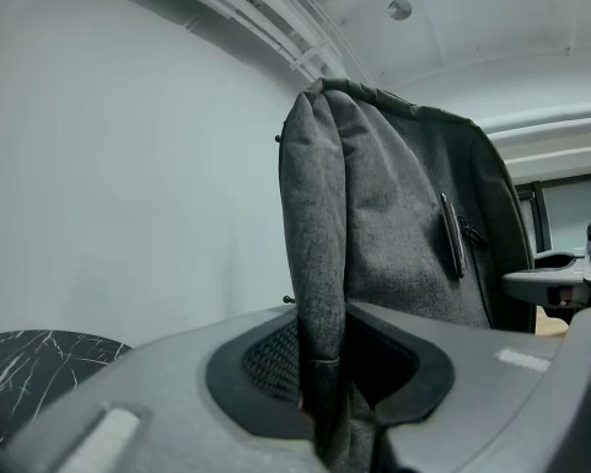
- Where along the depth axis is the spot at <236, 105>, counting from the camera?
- 1.145 m
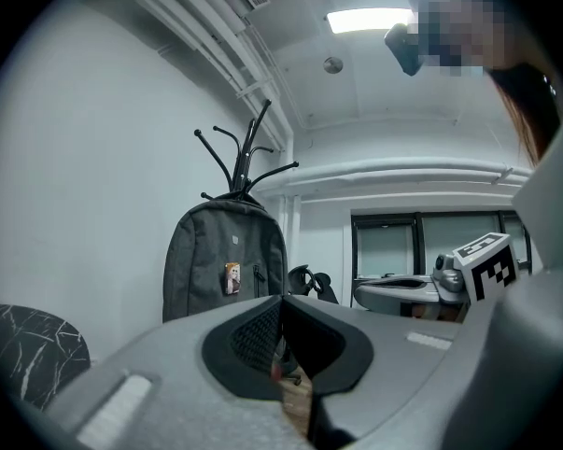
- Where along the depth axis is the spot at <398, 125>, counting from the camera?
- 1.430 m
